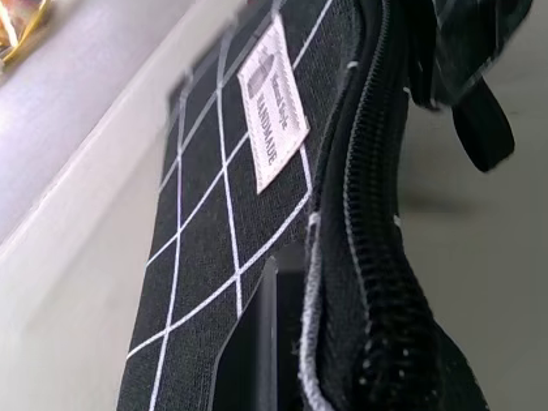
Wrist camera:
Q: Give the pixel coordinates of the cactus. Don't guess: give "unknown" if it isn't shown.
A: unknown
